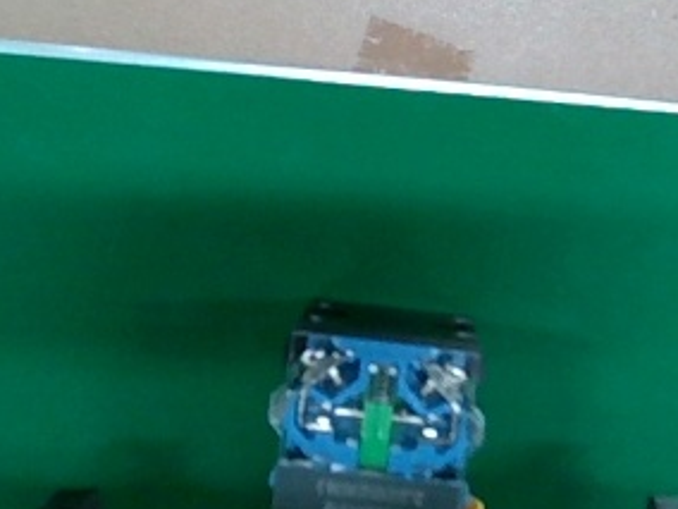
Tell me the distance from the camera to the spot at column 535, row 166.
=> Roughly 0.175 m
Please compute the straight-line distance between the spot at column 194, row 53 and the spot at column 34, row 211.
=> Roughly 0.077 m
From this vantage point, how far off is the spot at column 309, row 197?
=> Roughly 0.180 m
Is the camera closer to the spot at column 287, row 486 than to the spot at column 34, row 211?
=> Yes
Is the spot at column 70, row 89 farther from the camera than the spot at column 194, row 53, or is it the other way around?
=> The spot at column 194, row 53
Depth to the spot at column 216, row 431, please.
=> Roughly 0.190 m
what's the real distance the spot at column 70, row 89 to the spot at column 309, row 197
=> Roughly 0.050 m
Please estimate how far the spot at column 535, row 166 lies from the spot at column 287, row 486.
=> Roughly 0.074 m
